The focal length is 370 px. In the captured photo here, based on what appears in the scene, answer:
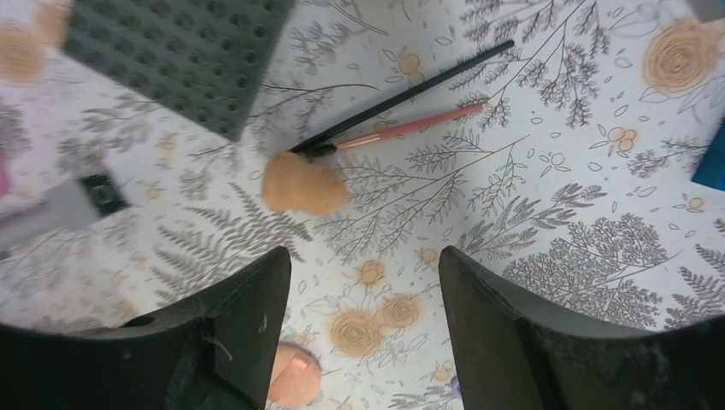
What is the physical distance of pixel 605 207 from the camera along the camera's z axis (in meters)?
0.244

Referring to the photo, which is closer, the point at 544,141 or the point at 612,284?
the point at 544,141

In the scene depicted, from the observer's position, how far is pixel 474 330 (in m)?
0.099

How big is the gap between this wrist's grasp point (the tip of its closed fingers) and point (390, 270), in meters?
0.129

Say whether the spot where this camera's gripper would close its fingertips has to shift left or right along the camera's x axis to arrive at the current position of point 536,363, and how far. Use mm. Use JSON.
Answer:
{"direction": "right", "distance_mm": 30}

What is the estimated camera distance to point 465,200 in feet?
0.828

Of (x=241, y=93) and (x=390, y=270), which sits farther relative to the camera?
(x=390, y=270)

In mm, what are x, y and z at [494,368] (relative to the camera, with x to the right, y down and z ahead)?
(29, 36, 84)

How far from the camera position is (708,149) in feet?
0.743

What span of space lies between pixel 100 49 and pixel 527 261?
321 millimetres

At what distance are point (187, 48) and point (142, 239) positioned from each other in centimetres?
15.1

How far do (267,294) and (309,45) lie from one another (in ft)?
0.577

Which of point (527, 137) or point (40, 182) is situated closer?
point (527, 137)

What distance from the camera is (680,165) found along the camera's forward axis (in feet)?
0.760

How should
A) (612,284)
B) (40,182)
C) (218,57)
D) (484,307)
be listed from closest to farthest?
(484,307) < (218,57) < (612,284) < (40,182)

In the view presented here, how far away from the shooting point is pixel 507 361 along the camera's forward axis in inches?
3.01

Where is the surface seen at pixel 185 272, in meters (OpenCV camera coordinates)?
(-0.143, 0.050, 0.292)

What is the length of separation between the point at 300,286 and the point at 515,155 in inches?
7.14

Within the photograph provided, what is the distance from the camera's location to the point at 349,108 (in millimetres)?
241

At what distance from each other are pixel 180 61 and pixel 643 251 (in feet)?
1.091

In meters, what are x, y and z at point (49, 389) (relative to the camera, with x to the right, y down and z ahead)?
(-0.035, 0.020, 0.041)

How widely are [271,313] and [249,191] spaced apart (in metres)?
0.163

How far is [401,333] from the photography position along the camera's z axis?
0.951 feet

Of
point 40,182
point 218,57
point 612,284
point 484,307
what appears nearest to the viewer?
point 484,307

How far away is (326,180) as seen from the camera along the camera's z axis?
23.1 centimetres

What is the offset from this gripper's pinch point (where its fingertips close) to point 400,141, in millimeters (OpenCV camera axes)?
(24, -63, 95)

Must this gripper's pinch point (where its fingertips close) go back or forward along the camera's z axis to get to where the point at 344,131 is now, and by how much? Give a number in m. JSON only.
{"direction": "forward", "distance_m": 0.096}
